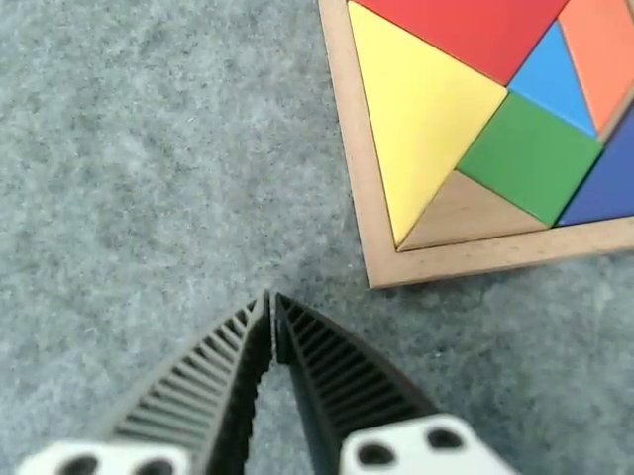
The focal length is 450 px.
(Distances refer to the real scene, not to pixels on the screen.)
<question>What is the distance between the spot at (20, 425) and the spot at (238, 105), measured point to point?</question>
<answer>About 13.4 cm.</answer>
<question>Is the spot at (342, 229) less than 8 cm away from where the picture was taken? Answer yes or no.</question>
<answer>No</answer>
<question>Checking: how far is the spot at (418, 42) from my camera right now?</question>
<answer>It's about 16.2 cm away.</answer>
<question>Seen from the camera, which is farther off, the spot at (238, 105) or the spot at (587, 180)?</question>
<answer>The farther one is the spot at (238, 105).</answer>
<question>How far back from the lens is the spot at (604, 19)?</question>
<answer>It's roughly 16.1 cm from the lens.</answer>
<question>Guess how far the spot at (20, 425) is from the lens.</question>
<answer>I'd say 14.9 cm.</answer>
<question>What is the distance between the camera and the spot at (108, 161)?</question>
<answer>It's 16.8 cm away.</answer>
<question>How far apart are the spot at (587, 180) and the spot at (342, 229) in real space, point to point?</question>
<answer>8.2 cm or so.</answer>
